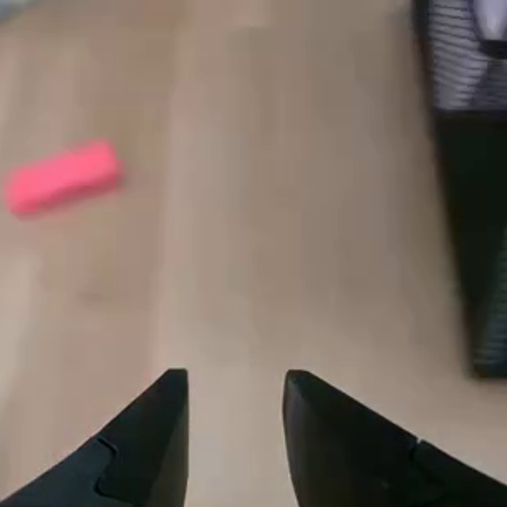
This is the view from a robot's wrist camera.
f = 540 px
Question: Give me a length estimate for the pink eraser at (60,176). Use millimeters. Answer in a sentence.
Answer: At its longest, the pink eraser at (60,176) measures roughly 53 millimeters.

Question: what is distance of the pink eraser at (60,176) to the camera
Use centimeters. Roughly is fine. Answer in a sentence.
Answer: From the viewpoint of this photo, the pink eraser at (60,176) is 23 centimeters away.

